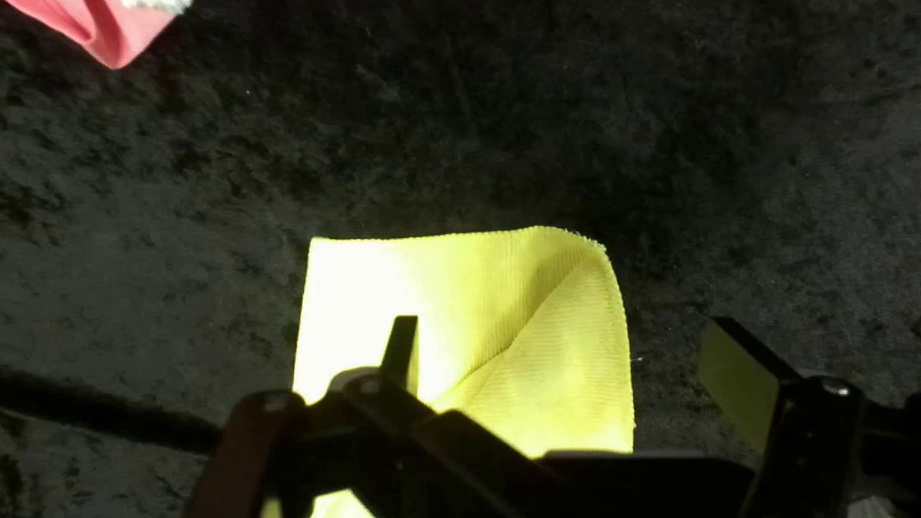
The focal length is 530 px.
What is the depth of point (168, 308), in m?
0.253
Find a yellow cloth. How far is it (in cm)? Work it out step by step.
Location: (509, 293)
Opposite edges: (297, 353), (627, 337)
Size in the image = sqrt((627 - 297)^2 + (353 - 337)^2) = 330 px
True size ≈ 14.4 cm
Distance = focal length * true size / size in the image = 530 * 14.4 / 330 = 23.1 cm
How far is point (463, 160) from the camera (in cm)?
23.0
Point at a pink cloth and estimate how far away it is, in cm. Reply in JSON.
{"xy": [113, 29], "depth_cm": 21.4}
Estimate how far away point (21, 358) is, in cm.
26.3
